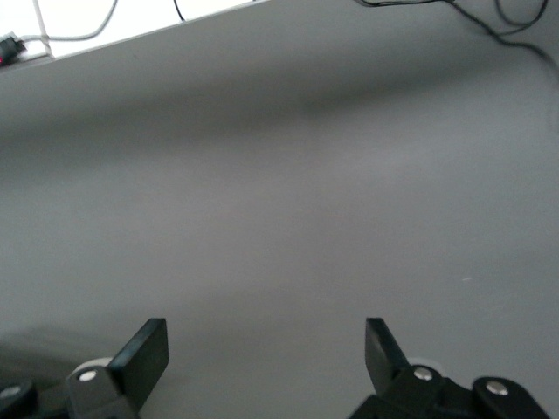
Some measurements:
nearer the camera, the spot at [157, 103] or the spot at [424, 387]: the spot at [424, 387]
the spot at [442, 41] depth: 522 mm
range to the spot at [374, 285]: 556 mm
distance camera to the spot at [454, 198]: 538 mm
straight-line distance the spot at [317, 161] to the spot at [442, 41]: 268 mm
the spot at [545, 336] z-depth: 545 mm
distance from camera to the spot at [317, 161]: 547 mm
